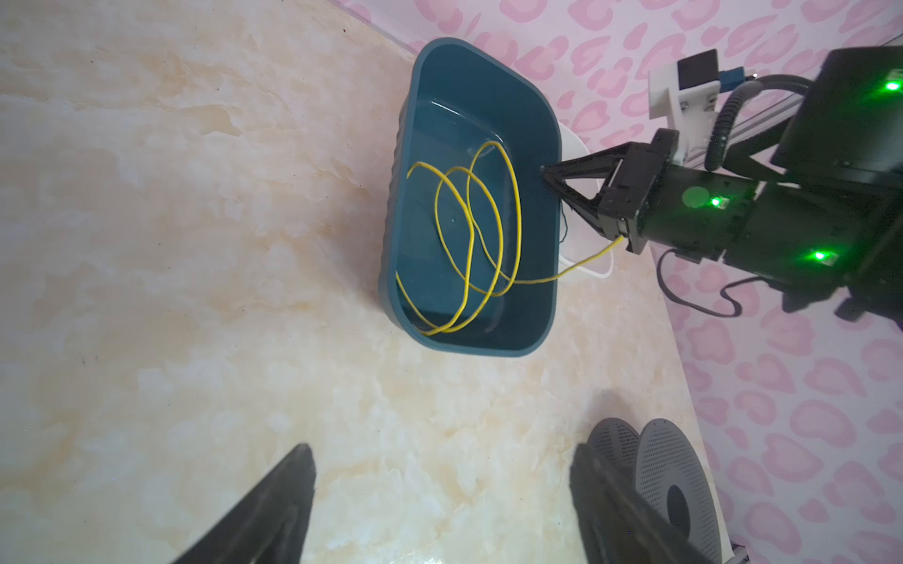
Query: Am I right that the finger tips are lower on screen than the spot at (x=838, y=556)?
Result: no
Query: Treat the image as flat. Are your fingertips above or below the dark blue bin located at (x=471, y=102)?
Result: below
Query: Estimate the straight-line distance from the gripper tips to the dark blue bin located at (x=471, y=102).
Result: approximately 0.319 m
